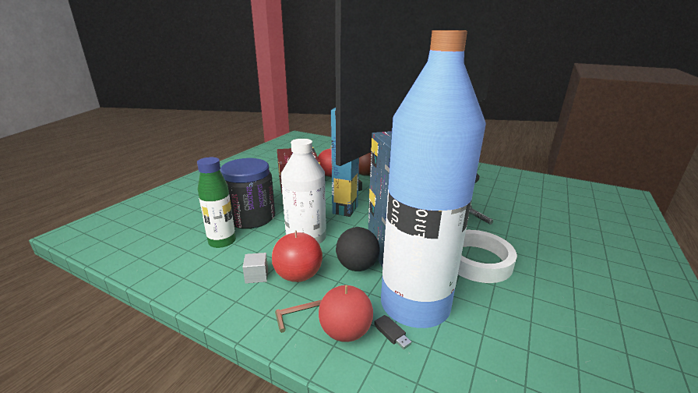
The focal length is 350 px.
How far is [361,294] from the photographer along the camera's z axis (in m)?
0.39

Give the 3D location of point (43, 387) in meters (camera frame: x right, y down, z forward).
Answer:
(-0.906, 0.567, 1.052)

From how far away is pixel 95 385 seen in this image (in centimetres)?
106.1

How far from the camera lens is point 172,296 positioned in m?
0.45

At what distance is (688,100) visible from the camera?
1.76 m

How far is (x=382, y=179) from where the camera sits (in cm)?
46.9

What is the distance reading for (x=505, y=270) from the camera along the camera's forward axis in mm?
481

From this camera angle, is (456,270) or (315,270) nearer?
(456,270)

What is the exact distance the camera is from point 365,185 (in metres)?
0.76

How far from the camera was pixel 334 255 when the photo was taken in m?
0.54

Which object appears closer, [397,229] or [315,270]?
[397,229]

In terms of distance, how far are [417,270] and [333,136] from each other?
28.9cm

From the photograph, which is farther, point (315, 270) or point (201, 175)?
point (201, 175)

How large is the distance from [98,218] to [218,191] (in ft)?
0.92

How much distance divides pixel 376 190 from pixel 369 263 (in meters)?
0.10

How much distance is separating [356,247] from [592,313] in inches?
11.84

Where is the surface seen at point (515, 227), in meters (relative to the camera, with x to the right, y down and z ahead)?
(0.289, 0.053, 0.616)
